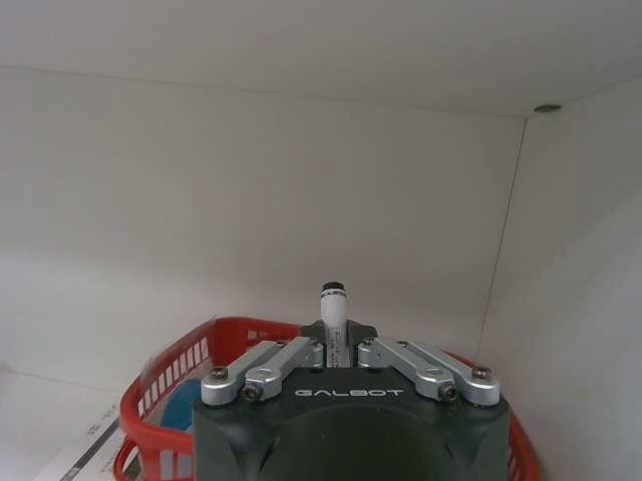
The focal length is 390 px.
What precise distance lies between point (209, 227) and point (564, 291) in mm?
293

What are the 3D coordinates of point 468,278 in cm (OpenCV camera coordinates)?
(13.7, 3.1, 35.2)

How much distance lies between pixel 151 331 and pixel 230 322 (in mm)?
98

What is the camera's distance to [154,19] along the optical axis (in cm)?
19.2

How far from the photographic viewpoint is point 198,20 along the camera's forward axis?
186 mm

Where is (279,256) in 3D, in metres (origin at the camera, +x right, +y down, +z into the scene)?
(-0.035, 0.012, 0.372)

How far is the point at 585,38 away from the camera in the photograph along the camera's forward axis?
155 mm

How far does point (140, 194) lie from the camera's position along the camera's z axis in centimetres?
38.2

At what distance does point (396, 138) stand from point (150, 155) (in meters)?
0.230

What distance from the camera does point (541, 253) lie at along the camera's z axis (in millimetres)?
265

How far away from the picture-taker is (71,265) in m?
0.405

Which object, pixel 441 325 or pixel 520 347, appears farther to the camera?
pixel 441 325

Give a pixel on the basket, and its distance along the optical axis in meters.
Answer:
(166, 387), 0.282 meters

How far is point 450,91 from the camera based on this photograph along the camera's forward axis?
26.2 centimetres

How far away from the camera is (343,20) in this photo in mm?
166

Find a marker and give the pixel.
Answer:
[332, 301]

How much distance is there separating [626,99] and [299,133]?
0.764 ft

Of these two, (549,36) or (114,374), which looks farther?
(114,374)

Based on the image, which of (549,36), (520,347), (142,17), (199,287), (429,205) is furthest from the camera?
(199,287)
